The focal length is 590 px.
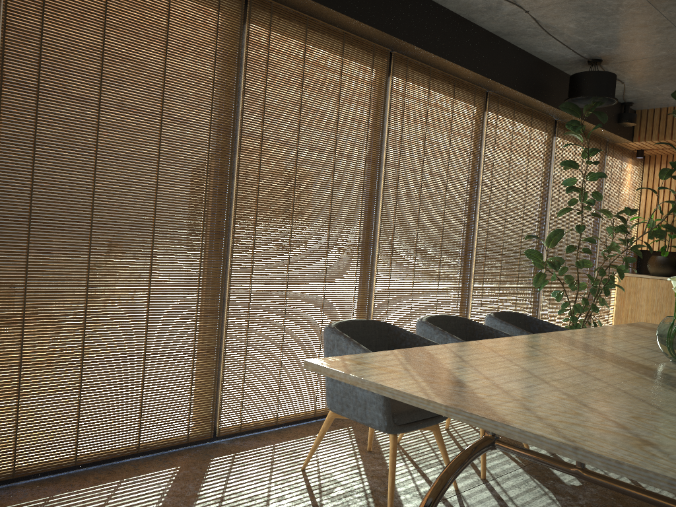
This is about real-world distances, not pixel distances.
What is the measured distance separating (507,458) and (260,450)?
1.74 m

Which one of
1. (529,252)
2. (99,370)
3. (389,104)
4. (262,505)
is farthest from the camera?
(529,252)

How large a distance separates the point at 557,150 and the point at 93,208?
5.54 meters

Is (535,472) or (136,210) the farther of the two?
(535,472)

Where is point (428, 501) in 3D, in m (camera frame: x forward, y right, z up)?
(2.42, 0.37, -1.02)

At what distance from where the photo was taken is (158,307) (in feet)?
12.0

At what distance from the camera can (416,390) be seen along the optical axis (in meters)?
2.15

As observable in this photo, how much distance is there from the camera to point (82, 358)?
11.0 feet

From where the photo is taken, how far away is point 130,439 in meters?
3.59

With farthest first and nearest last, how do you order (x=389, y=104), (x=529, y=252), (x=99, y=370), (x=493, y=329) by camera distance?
(x=529, y=252) → (x=389, y=104) → (x=493, y=329) → (x=99, y=370)

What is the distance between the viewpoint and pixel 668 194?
28.3 feet

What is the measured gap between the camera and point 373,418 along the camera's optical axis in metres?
3.24

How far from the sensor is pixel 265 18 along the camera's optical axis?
13.3 feet

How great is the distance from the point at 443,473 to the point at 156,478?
178 centimetres

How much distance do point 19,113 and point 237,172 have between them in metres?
1.36

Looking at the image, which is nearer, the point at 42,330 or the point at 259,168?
the point at 42,330

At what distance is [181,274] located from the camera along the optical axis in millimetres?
3750

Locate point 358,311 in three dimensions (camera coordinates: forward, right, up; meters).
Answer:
(4.88, 0.17, -0.49)

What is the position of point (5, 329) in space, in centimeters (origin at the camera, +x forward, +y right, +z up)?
(308, -175, -40)

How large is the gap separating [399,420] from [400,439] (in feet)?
3.62

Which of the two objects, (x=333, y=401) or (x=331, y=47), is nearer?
(x=333, y=401)

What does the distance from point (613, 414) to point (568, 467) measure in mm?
493

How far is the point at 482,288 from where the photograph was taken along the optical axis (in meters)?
6.13
